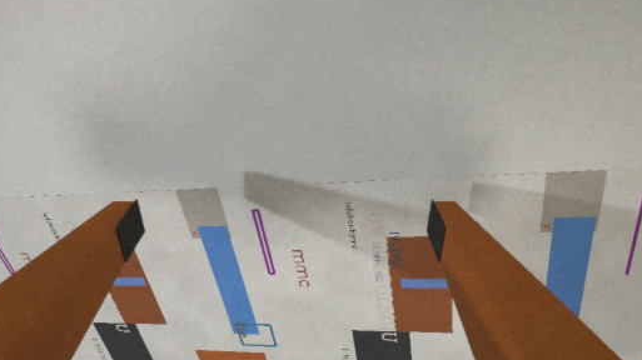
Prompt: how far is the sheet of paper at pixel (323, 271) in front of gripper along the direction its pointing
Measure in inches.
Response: 1.1 in

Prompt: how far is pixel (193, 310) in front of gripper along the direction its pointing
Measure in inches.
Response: 1.6 in

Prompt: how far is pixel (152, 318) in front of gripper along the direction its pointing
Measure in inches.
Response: 1.7 in

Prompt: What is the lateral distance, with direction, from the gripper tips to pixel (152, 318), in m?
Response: 0.078 m left

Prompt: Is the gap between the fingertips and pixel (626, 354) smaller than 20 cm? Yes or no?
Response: Yes

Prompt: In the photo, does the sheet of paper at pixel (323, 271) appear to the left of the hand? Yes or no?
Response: No

